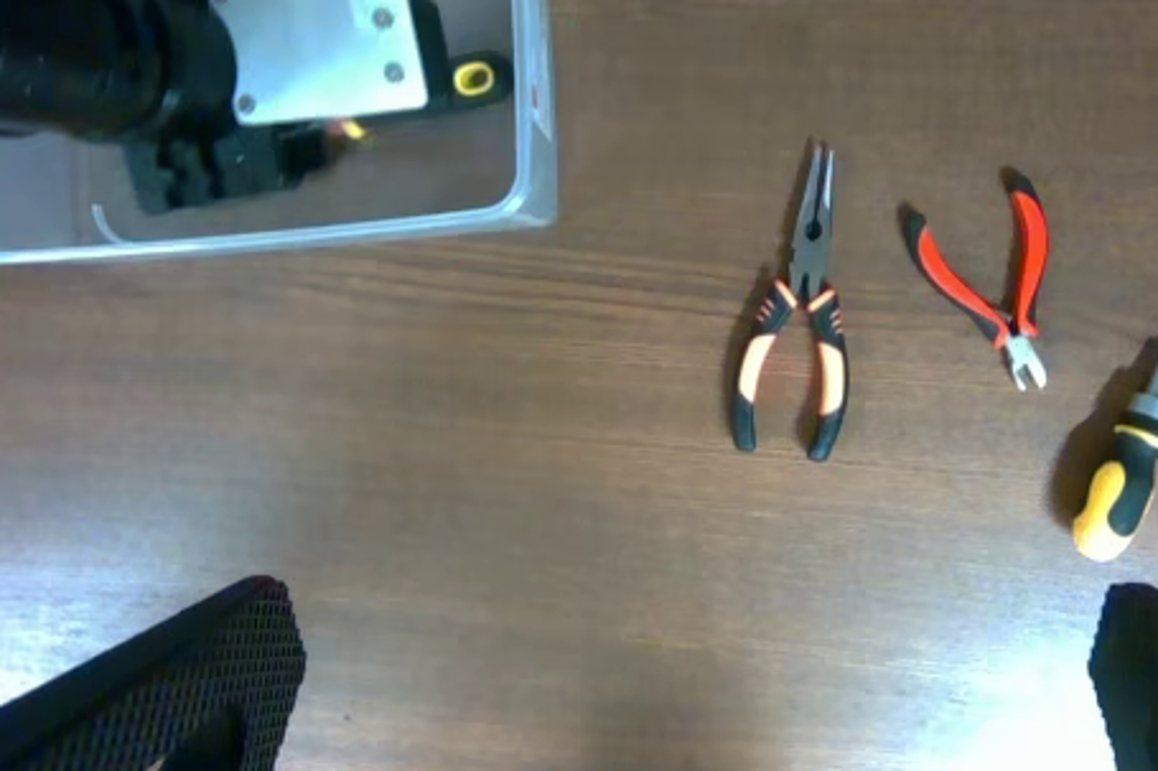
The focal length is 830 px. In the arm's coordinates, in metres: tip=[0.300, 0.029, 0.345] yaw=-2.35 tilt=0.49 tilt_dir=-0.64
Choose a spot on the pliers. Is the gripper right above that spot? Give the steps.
Pliers: at (800, 286)
Spot straight below the gripper: (746, 422)
Error right in the image: about 0.029 m
Error up in the image: about 0.073 m
Image right, in the arm's axes = (cos(yaw), sin(yaw)) = (cos(-2.35), sin(-2.35)) = (-0.703, -0.711)
Image up, in the arm's axes = (-sin(yaw), cos(yaw)) = (0.711, -0.703)
Move = error right * image right + error up * image up = 0.029 * (-0.703, -0.711) + 0.073 * (0.711, -0.703) = (0.032, -0.072) m
New position = tip + move = (0.300, 0.029) + (0.032, -0.072) = (0.332, -0.043) m
Length of the move = sqrt(0.032^2 + (-0.072)^2) = 0.079 m
Lined up (within 0.02 m)? 0.079 >= 0.02, so no
